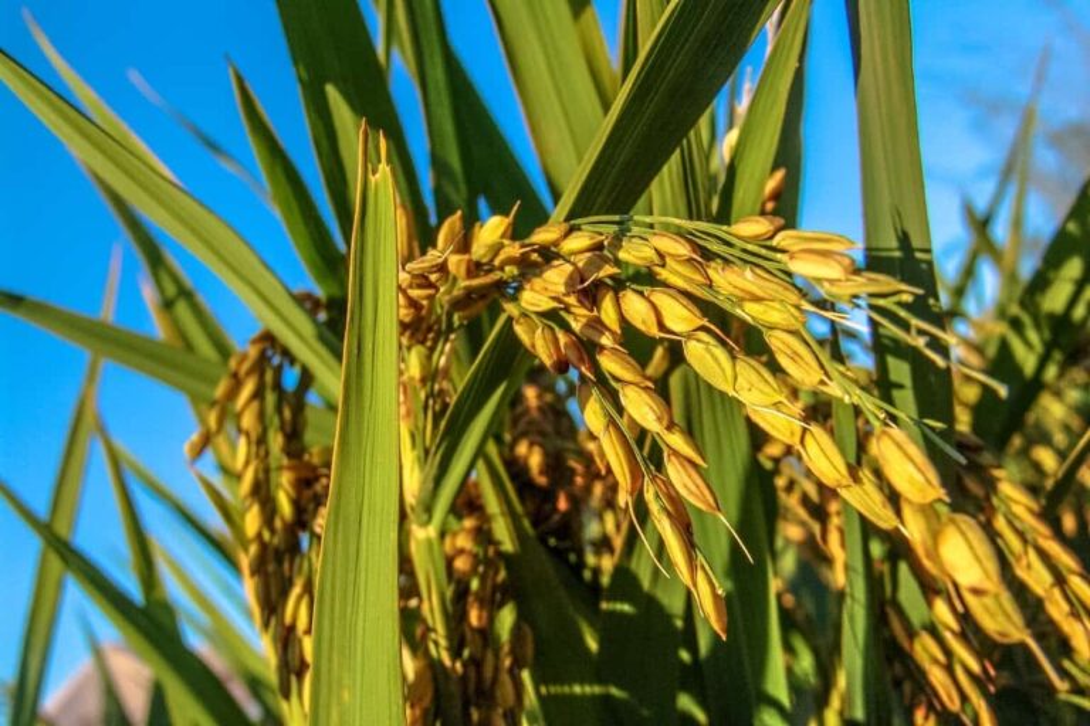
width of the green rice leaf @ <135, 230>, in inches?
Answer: 0.5 inches
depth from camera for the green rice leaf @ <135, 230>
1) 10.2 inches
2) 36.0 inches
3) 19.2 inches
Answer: 1) 10.2 inches
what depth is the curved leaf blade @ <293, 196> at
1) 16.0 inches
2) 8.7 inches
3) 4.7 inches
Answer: 2) 8.7 inches
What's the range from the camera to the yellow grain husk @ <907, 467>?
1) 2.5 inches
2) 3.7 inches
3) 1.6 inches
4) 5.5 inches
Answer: 4) 5.5 inches
